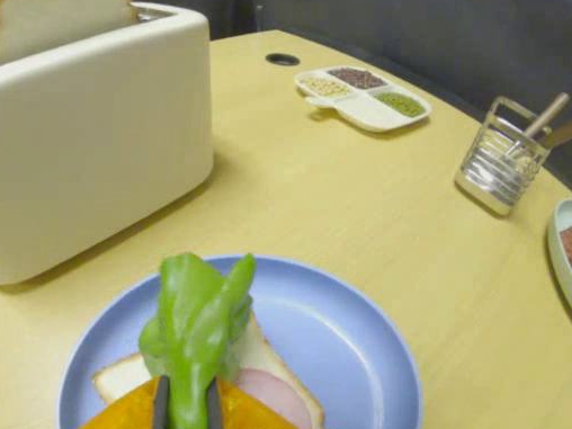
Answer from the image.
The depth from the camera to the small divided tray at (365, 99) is 45.6 cm.
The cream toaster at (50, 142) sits 16.2 cm from the camera.
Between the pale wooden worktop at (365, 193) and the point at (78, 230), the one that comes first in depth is the point at (78, 230).
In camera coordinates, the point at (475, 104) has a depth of 60.3 cm.
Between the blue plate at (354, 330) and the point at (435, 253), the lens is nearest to the blue plate at (354, 330).
